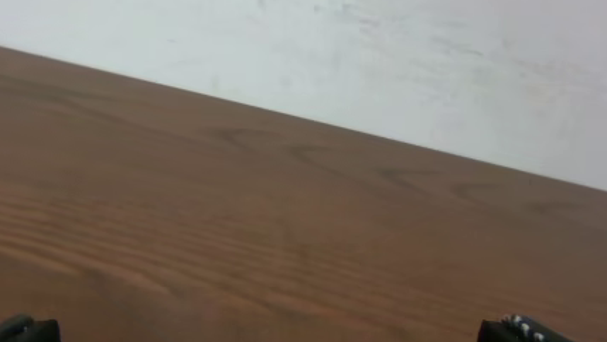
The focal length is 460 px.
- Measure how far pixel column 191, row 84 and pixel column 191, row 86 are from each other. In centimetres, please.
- 0.4 cm.
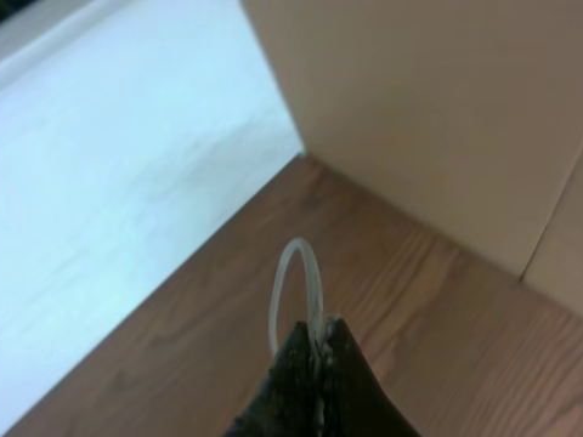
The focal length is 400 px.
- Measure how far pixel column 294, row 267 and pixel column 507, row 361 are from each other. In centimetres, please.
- 30.4 cm.
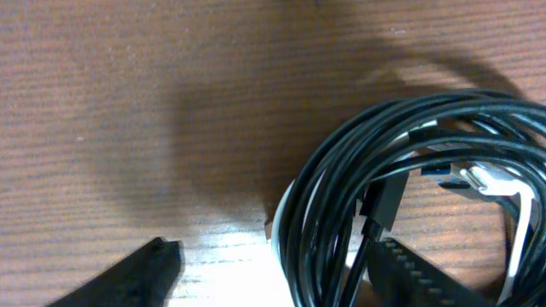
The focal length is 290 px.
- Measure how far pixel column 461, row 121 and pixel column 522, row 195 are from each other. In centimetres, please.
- 3.9 cm.
